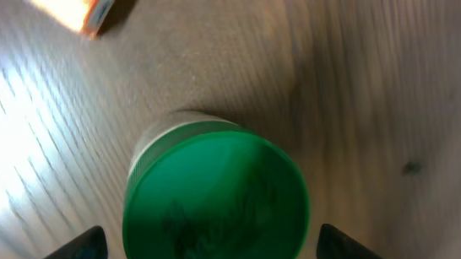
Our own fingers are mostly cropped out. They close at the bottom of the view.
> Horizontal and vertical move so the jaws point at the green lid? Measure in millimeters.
3 mm right, 11 mm up.
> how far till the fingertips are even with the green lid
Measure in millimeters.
5 mm.
